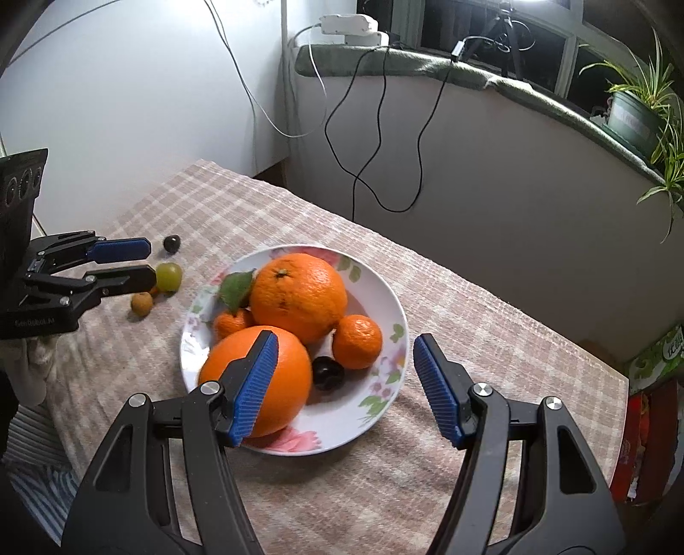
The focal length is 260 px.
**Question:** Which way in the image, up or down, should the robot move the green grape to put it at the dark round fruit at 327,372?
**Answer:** Down

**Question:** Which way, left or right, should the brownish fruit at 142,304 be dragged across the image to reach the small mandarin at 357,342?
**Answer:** Right

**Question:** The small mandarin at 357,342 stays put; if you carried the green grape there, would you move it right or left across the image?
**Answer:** Right

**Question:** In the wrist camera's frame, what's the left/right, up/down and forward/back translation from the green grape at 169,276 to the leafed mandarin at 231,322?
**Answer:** 99 millimetres right / 32 millimetres down / 53 millimetres back

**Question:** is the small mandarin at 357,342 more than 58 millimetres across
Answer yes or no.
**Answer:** No

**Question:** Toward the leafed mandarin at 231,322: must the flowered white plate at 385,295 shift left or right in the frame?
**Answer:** Left

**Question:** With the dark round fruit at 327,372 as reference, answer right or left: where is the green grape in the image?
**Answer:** Left

